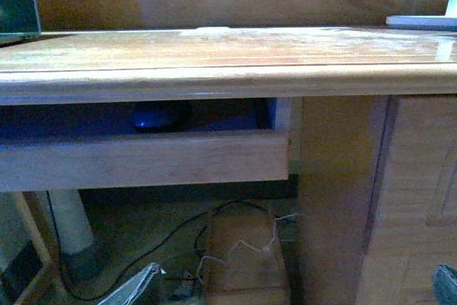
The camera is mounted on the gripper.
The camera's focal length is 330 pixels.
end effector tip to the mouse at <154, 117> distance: 26.5 cm
